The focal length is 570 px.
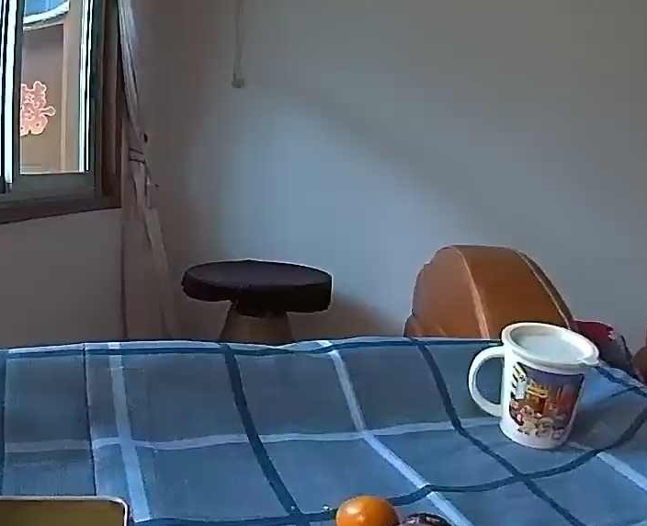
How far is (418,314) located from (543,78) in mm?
1339

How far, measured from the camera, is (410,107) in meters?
2.58

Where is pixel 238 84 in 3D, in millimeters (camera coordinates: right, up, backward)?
(-373, 883, -2650)

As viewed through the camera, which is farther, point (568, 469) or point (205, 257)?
point (205, 257)

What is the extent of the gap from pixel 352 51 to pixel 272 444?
2.44 m

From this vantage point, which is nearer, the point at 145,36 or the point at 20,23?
the point at 20,23

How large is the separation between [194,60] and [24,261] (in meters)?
1.41

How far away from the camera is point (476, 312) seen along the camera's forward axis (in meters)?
1.46

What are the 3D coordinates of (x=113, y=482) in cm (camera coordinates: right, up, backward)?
(-14.5, -15.1, -35.3)

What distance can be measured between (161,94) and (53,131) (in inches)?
27.76

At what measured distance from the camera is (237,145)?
269.4cm

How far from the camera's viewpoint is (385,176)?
103.81 inches

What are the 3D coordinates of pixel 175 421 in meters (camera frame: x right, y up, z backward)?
(-0.121, -0.129, -0.437)

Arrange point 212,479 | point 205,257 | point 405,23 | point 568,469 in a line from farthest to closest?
point 205,257, point 405,23, point 568,469, point 212,479

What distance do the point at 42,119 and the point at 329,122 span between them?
127.4 cm

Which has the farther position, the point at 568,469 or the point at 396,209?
the point at 396,209

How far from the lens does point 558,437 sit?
499mm

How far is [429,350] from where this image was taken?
1.919 ft

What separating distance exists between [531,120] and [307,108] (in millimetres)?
1056

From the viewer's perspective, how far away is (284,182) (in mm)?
2697

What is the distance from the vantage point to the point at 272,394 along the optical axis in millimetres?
490

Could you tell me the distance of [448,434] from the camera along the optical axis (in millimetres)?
507

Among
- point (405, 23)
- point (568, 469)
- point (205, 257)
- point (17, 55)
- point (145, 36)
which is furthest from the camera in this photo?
point (205, 257)
